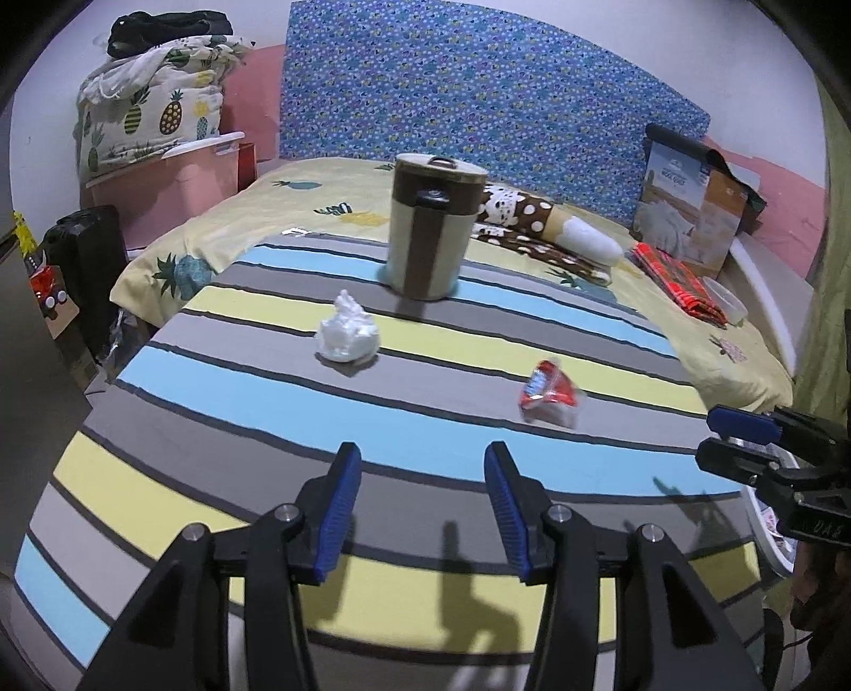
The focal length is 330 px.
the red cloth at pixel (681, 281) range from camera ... 74.1 cm
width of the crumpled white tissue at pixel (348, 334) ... 4.3 cm
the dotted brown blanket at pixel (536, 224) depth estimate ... 64.8 cm
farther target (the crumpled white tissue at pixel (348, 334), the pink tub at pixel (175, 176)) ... The pink tub
